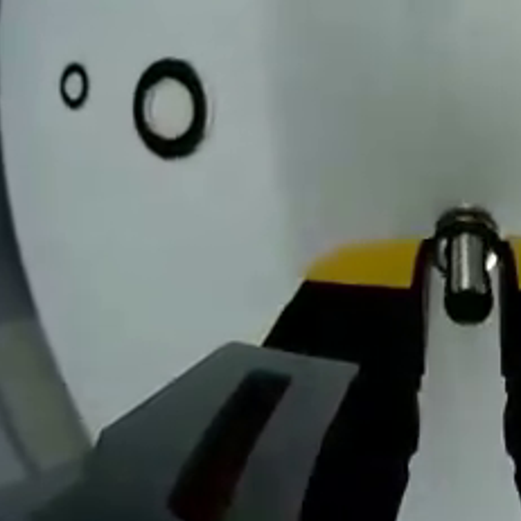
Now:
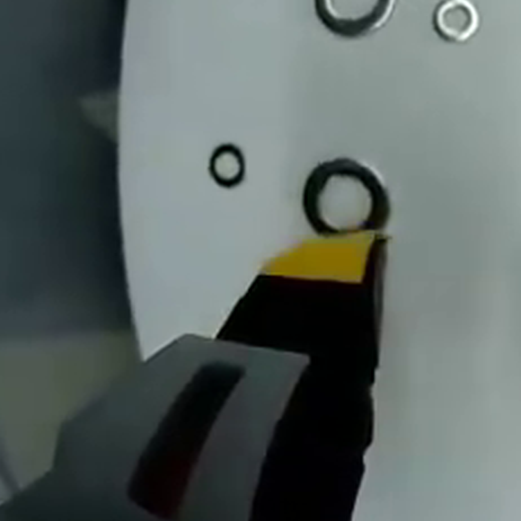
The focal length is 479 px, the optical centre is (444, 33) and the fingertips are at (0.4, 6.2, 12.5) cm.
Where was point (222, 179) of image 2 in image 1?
[70, 101]
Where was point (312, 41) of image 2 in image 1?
out of view
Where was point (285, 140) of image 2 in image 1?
[124, 49]
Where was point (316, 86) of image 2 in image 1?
out of view
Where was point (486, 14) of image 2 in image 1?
out of view
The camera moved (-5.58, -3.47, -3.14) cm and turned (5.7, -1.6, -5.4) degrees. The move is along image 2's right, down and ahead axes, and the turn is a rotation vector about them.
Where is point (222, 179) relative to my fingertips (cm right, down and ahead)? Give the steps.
Match in image 1: (70, 101)
Lens distortion: too large to triangulate
Depth ≈ 18.3 cm
Right of the camera ≈ -9.5 cm
Down from the camera ≈ 6.3 cm
Offset = (right, down, depth) − fingertips = (-9.5, 6.3, 18.3) − (0.4, 6.2, 12.5) = (-9.9, 0.1, 5.8) cm
Between the fingers? no
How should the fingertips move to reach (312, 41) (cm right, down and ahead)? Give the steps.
Match in image 1: out of view, so can't triangulate
Depth ≈ 19.9 cm
Right of the camera = (x − centre x) × depth ÷ focal length = (312 − 444) × 19.9 ÷ 479 = -5.5 cm
Down from the camera = (y − centre y) × depth ÷ focal length = (41 − 33) × 19.9 ÷ 479 = 0.3 cm
Offset = (right, down, depth) − fingertips = (-5.5, 0.3, 19.9) − (0.4, 6.2, 12.5) = (-5.9, -5.9, 7.4) cm
Between the fingers? no
